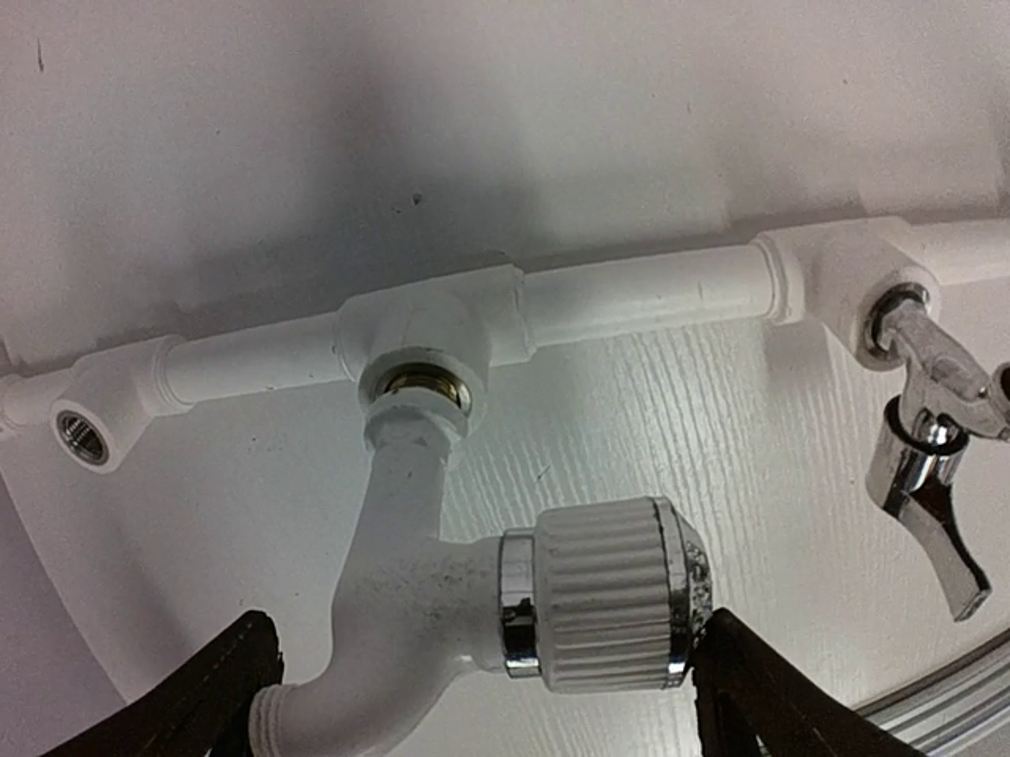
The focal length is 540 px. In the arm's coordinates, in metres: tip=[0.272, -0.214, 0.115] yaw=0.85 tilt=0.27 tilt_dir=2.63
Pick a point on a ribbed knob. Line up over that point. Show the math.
Ribbed knob: at (622, 584)
Where the gripper would land: (493, 640)
Offset right in the picture ≈ 0.022 m
Offset up in the picture ≈ 0.017 m
Picture right, in the arm's axes = (cos(yaw), sin(yaw)) = (cos(0.85), sin(0.85)) = (0.660, 0.751)
Picture up, in the arm's axes = (-sin(yaw), cos(yaw)) = (-0.751, 0.660)
Move = offset right × picture right + offset up × picture up = 0.022 × (0.660, 0.751) + 0.017 × (-0.751, 0.660) = (0.002, 0.028) m
Target = tip + move = (0.272, -0.214) + (0.002, 0.028) = (0.274, -0.186) m
Length of the move = √(0.002² + 0.028²) = 0.028 m
Lined up already (within 0.02 m)? 0.028 ≥ 0.02, so no
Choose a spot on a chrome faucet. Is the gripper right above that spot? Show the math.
Chrome faucet: at (952, 402)
Where the gripper would land: (493, 640)
Offset right in the picture ≈ 0.117 m
Offset up in the picture ≈ 0.040 m
Picture right, in the arm's axes = (cos(yaw), sin(yaw)) = (cos(0.85), sin(0.85)) = (0.660, 0.751)
Picture up, in the arm's axes = (-sin(yaw), cos(yaw)) = (-0.751, 0.660)
Move = offset right × picture right + offset up × picture up = 0.117 × (0.660, 0.751) + 0.040 × (-0.751, 0.660) = (0.047, 0.114) m
Target = tip + move = (0.272, -0.214) + (0.047, 0.114) = (0.319, -0.100) m
Length of the move = √(0.047² + 0.114²) = 0.123 m
Lined up (within 0.02 m)? 0.123 ≥ 0.02, so no
